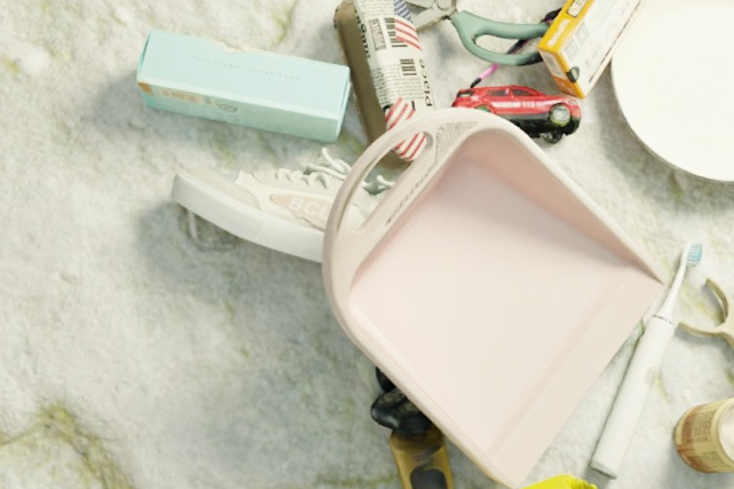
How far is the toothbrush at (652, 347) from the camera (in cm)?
107.2
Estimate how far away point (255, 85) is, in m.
1.027
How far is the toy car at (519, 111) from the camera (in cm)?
110.1
